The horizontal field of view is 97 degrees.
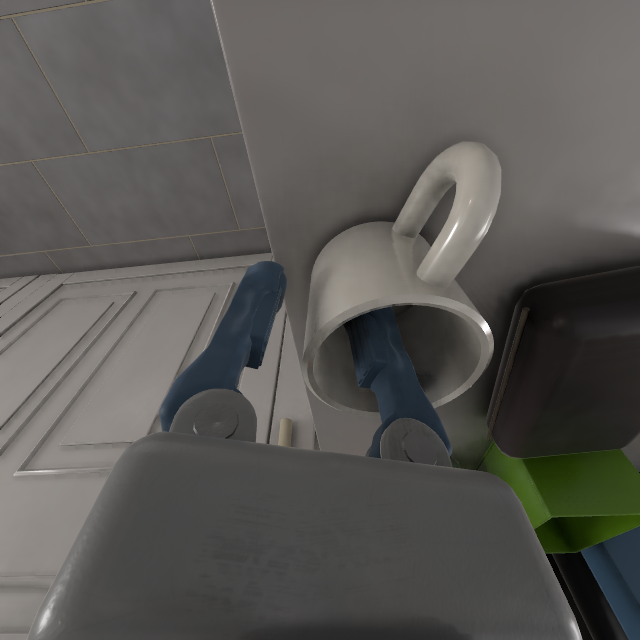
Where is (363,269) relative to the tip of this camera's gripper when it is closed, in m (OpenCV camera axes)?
(0.016, -0.007, -0.026)

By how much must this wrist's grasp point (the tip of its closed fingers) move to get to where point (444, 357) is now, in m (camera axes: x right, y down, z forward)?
(0.056, 0.026, 0.000)

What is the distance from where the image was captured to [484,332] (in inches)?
3.51

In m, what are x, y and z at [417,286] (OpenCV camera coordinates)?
(0.029, -0.010, 0.084)

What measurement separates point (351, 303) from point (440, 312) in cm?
6.5

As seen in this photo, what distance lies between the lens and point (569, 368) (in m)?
0.138

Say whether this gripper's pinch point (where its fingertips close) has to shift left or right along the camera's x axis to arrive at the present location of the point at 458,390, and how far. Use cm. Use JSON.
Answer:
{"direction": "right", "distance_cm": 5.6}

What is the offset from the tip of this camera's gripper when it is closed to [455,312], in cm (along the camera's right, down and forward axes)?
(4.2, 0.8, -3.8)

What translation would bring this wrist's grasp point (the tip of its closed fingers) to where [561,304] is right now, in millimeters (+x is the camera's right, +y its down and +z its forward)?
(114, 3, 8)

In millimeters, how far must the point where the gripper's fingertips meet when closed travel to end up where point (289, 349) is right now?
606

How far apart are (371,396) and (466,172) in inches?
3.67

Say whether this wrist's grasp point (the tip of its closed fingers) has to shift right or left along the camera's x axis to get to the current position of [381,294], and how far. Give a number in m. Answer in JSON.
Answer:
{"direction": "right", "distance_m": 0.020}

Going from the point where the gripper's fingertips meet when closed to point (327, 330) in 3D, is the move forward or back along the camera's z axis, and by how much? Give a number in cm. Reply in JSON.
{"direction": "back", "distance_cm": 3.4}

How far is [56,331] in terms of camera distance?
2.925ft

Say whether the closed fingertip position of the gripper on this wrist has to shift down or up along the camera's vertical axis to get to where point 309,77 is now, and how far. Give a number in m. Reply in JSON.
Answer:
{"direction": "up", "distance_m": 0.074}

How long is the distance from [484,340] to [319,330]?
54 millimetres

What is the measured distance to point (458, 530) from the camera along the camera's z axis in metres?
0.045

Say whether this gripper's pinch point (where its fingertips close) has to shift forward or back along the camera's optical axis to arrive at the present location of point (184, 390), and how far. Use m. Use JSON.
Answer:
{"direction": "back", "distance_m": 0.056}

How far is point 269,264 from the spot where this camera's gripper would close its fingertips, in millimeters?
26

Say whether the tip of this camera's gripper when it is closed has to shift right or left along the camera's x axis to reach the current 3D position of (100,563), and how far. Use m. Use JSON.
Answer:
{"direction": "left", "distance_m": 0.023}
